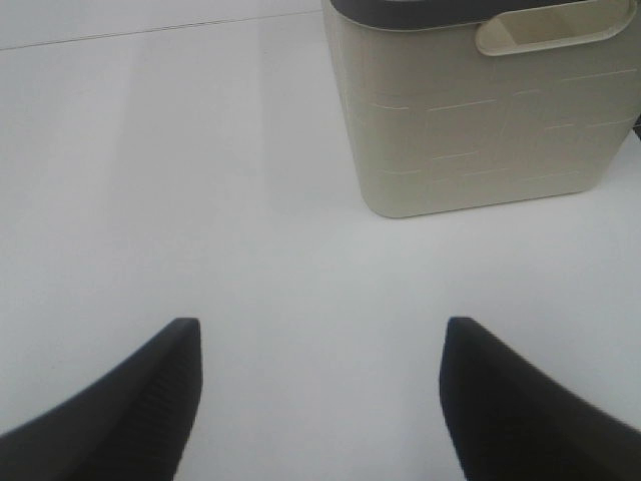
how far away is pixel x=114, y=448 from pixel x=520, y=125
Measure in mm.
In the real scene, pixel x=520, y=125 and pixel x=114, y=448 are separated by 348 mm, point to point.
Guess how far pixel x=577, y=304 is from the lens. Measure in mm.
Measured from the camera, pixel x=577, y=304 is 389 mm away.
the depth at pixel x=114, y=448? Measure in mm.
In this image, the depth of pixel x=114, y=448 is roughly 73 mm.
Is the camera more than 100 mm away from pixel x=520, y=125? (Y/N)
Y
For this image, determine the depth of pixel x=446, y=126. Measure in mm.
The distance between the lens and pixel x=446, y=126 is 350 mm.
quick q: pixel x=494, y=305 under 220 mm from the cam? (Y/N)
N
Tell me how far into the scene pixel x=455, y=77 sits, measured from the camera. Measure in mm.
Pixel x=455, y=77 appears at a camera distance of 313 mm.
